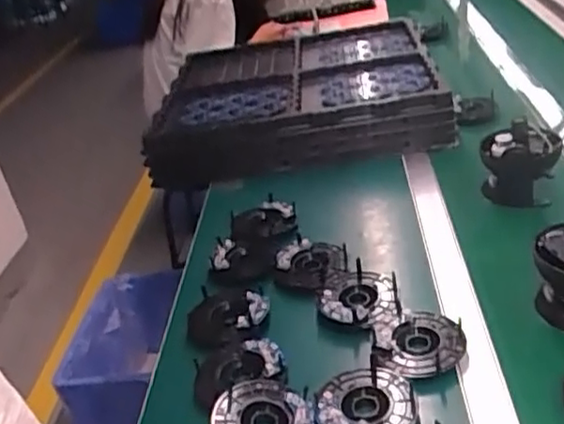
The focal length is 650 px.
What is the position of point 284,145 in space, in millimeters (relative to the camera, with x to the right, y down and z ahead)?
(5, -124, 1220)

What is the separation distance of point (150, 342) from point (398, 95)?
1.080m

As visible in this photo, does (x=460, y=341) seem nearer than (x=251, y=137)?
Yes

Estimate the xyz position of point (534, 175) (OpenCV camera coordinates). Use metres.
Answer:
(0.397, -0.058, 1.014)

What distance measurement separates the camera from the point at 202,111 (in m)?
1.328

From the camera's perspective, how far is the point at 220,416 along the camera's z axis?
669 mm

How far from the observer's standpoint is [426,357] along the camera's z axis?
2.305 ft

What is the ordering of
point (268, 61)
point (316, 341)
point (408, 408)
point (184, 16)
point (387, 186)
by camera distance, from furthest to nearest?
point (184, 16), point (268, 61), point (387, 186), point (316, 341), point (408, 408)

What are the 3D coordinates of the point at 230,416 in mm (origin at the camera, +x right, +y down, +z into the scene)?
(-53, 210, 674)

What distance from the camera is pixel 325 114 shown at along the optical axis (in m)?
1.186

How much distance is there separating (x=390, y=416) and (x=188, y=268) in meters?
0.364

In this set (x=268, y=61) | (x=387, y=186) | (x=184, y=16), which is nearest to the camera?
(x=387, y=186)

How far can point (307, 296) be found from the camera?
84.5 centimetres

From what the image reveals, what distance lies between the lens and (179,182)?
1250mm

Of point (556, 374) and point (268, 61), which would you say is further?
point (268, 61)

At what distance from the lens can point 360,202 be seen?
3.516 ft

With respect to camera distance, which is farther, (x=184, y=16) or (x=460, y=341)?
(x=184, y=16)

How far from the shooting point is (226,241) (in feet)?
3.134

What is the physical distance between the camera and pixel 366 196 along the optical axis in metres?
1.080

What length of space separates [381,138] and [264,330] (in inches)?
20.42

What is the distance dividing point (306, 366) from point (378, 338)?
12.7 centimetres

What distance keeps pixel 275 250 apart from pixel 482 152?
348 mm

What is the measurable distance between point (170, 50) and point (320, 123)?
2.569ft
